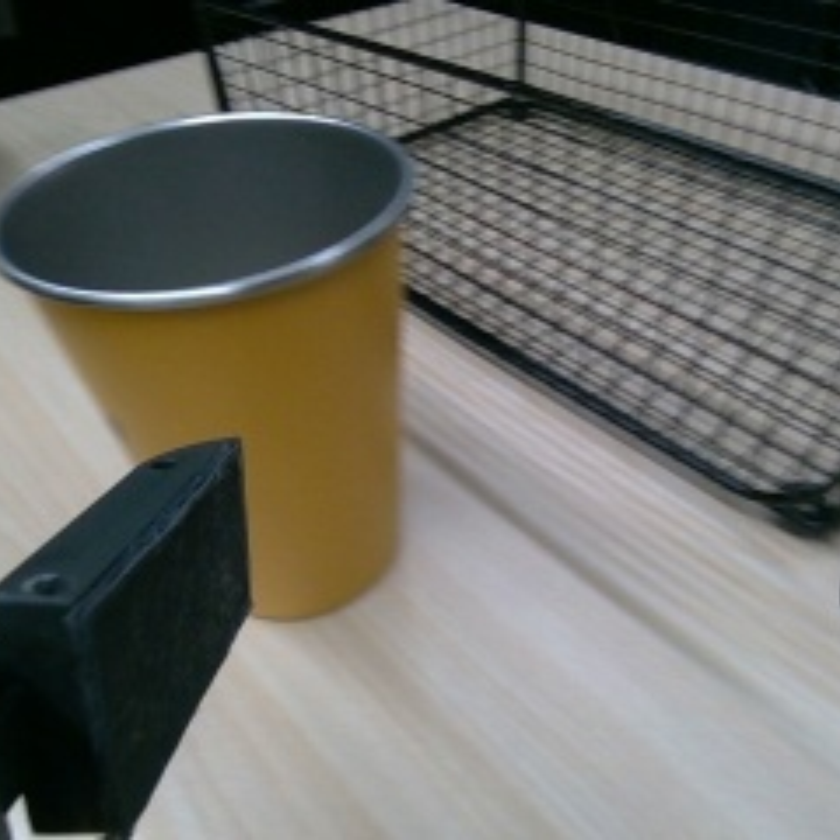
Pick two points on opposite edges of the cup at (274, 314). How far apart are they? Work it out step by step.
Physical size ≈ 10.8 cm
Edge pixels: (138, 130), (398, 481)
Apparent size = √((398 − 138)² + (481 − 130)²) = 437 px
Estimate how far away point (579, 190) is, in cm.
39.8
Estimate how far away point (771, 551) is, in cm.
22.4
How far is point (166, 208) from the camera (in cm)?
19.5
